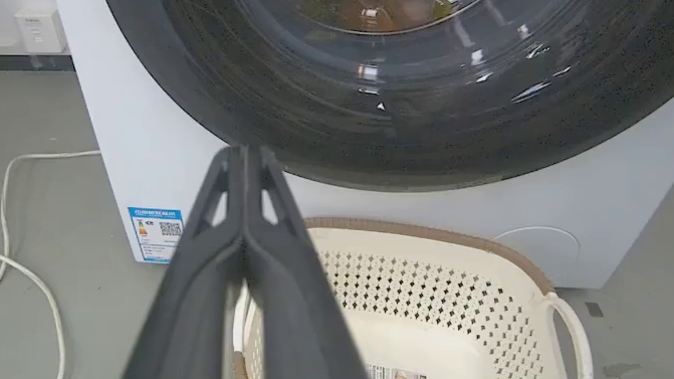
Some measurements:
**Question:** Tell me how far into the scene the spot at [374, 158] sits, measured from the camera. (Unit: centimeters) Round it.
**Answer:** ~47 cm

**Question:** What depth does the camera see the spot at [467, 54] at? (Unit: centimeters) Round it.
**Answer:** ~46 cm

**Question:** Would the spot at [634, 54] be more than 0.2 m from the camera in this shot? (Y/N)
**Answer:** Y

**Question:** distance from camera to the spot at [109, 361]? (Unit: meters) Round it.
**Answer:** ~0.59 m

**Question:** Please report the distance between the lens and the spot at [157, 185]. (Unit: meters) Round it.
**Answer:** ~0.56 m

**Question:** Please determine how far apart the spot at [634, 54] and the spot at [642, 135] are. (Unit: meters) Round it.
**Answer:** ~0.13 m

